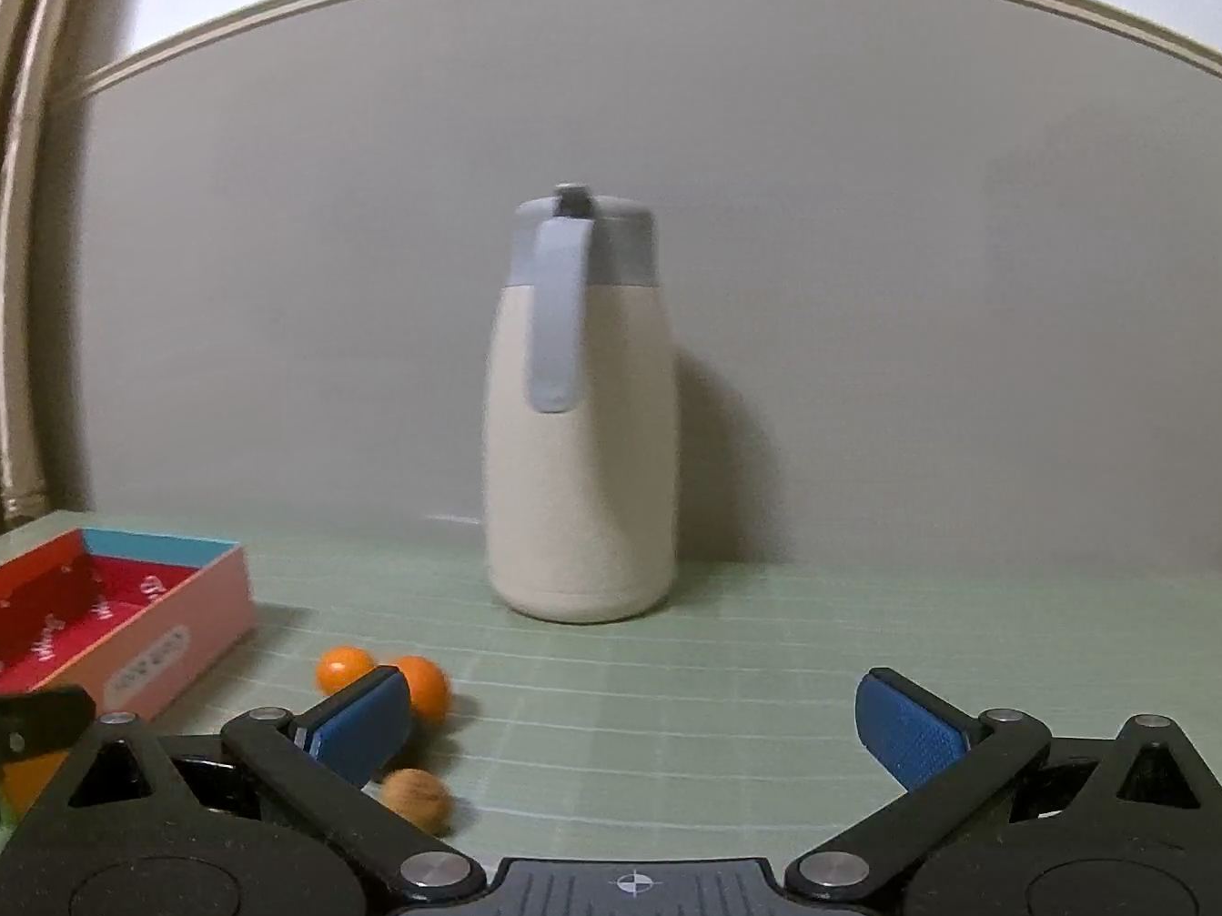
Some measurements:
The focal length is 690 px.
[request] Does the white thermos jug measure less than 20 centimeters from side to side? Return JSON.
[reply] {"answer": true}
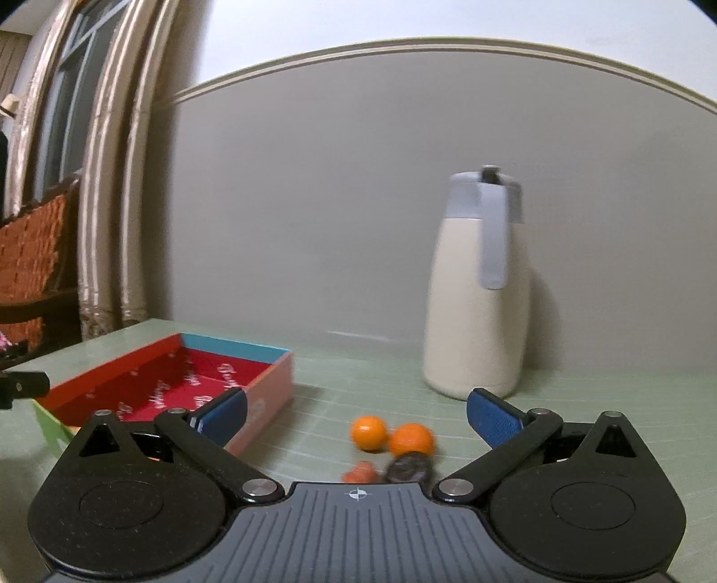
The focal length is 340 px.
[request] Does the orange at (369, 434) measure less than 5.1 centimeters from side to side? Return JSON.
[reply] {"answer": true}
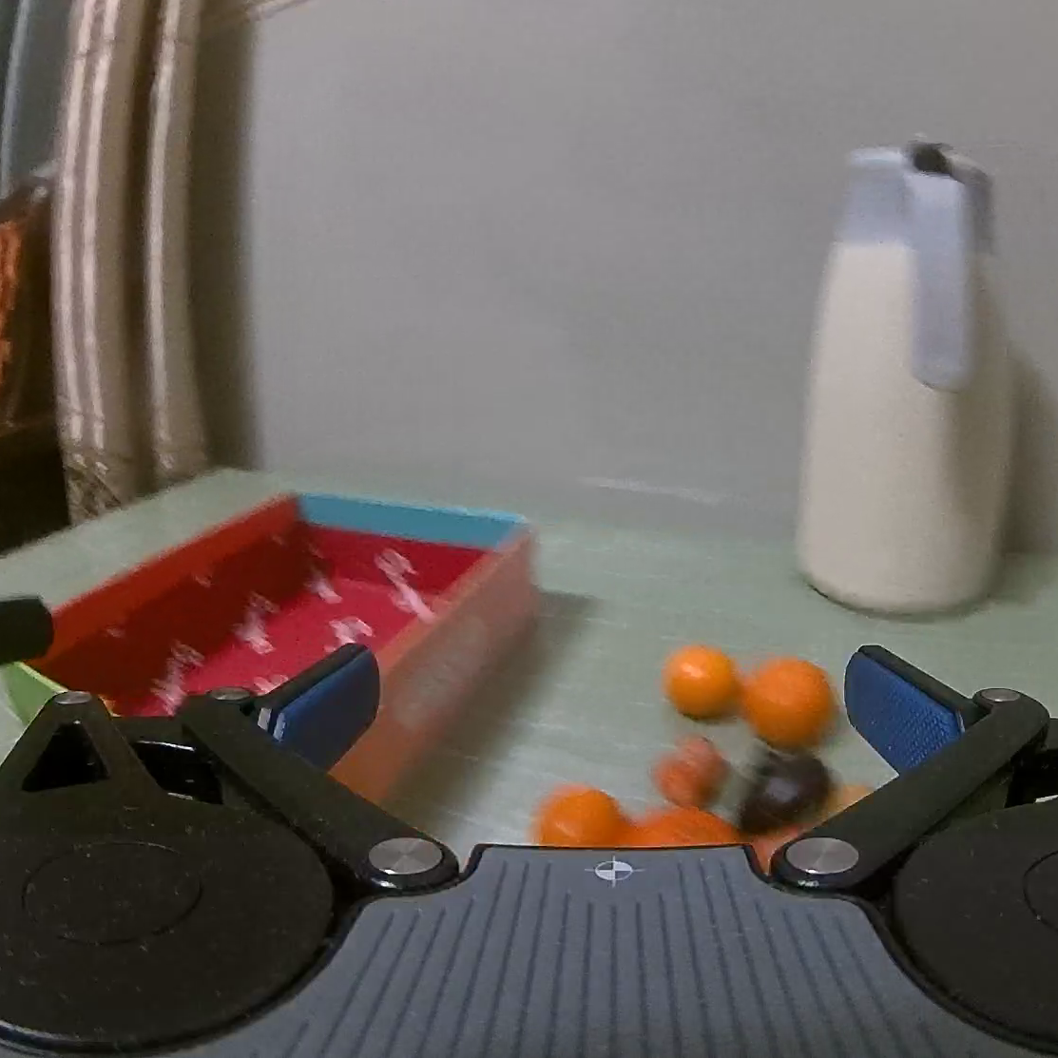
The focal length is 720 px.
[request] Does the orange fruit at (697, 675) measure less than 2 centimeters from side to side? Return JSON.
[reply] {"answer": false}
